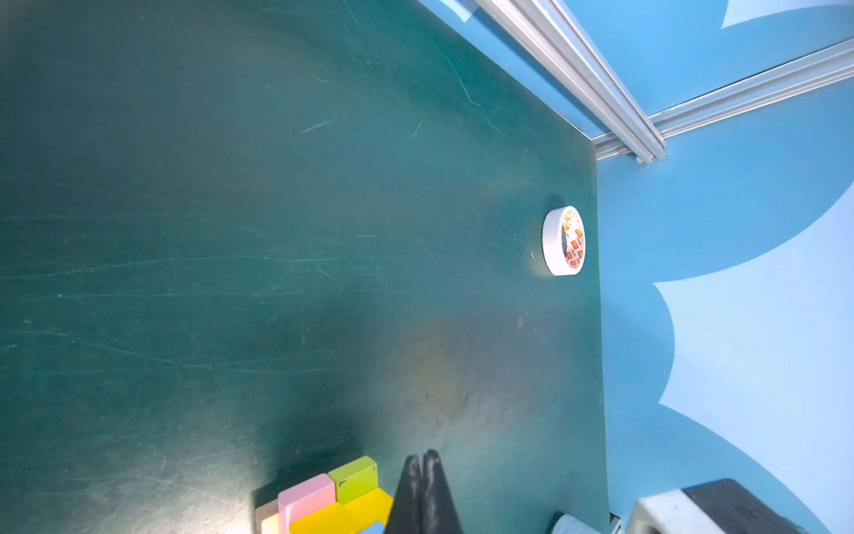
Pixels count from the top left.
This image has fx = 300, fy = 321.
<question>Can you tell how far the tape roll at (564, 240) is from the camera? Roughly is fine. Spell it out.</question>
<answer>forty-three centimetres</answer>
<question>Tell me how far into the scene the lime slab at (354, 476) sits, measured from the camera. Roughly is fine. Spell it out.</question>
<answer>nineteen centimetres</answer>
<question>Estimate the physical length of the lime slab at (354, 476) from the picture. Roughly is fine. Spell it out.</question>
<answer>three centimetres</answer>
